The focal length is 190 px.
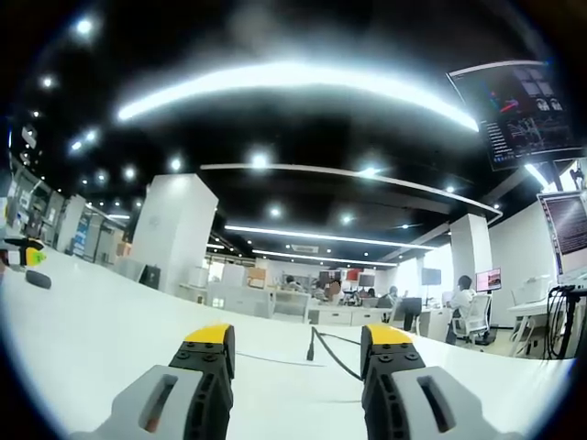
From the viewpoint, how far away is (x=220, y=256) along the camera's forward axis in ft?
18.204

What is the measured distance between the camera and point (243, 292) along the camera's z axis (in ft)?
4.032

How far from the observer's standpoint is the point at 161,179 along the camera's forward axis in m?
2.842

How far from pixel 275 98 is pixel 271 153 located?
1.057m

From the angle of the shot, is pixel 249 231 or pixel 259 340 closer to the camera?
pixel 259 340

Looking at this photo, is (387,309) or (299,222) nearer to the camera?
(387,309)

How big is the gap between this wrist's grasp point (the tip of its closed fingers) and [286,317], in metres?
2.222

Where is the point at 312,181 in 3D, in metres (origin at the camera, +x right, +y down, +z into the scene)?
(0.299, -0.947, 3.448)

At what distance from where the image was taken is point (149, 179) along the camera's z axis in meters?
3.232

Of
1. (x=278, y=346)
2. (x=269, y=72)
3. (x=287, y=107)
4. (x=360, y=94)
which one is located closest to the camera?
(x=278, y=346)

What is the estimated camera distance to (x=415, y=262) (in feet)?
18.096

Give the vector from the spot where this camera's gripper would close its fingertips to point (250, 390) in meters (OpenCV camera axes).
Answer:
(-0.081, 0.191, 0.095)

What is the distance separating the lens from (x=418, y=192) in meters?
3.135

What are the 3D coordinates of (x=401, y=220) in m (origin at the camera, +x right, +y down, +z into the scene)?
(2.668, -0.317, 4.406)

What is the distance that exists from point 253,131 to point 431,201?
11.581 feet

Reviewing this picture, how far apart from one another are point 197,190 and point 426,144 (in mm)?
3697

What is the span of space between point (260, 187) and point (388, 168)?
2.409 metres

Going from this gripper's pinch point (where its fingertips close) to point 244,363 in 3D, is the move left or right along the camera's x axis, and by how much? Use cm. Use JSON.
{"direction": "left", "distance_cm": 11.9}

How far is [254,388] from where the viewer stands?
234 mm

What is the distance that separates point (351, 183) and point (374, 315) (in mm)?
2270

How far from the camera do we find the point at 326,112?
2009mm

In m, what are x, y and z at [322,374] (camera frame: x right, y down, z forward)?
(0.054, 0.290, 0.319)

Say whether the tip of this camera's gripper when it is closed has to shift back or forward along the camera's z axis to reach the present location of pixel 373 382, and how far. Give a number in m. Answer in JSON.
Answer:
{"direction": "back", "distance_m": 0.059}

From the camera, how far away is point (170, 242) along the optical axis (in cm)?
248.6

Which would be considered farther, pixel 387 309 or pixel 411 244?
pixel 411 244

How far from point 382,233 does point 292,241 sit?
8.692 feet

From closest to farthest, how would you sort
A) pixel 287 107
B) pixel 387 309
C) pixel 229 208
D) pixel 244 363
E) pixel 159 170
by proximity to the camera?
pixel 244 363, pixel 287 107, pixel 387 309, pixel 159 170, pixel 229 208
